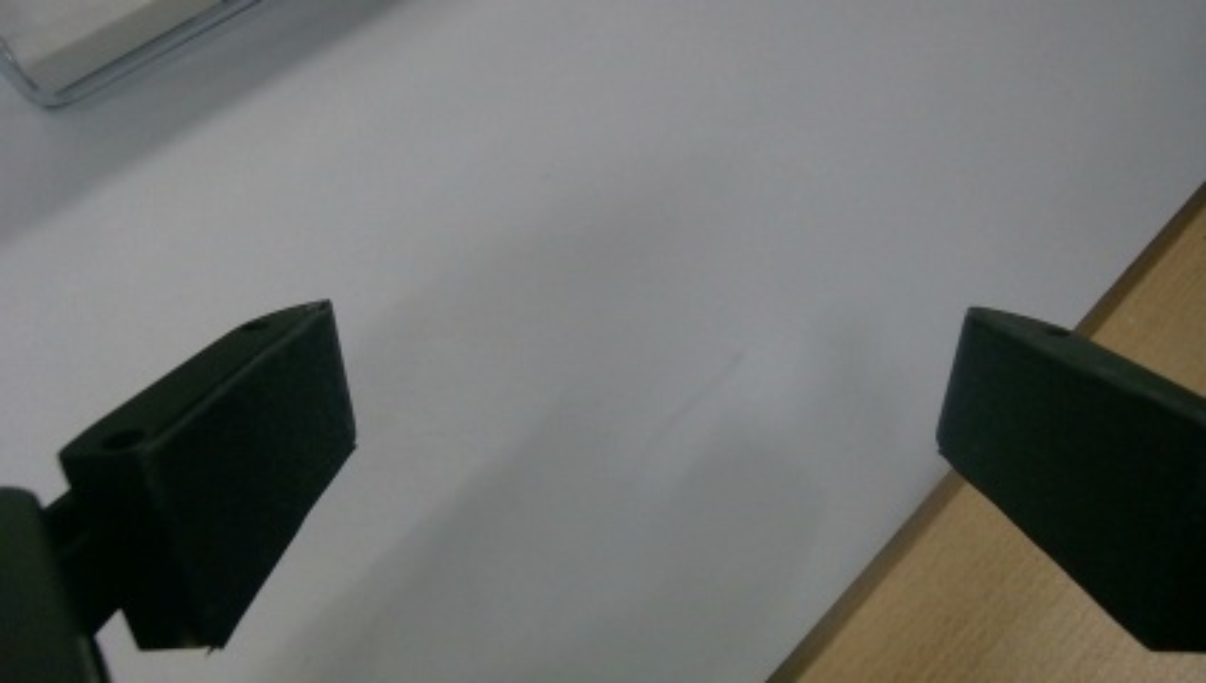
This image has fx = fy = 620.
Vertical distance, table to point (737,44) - 0.0 centimeters.
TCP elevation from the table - 2.4 centimeters.
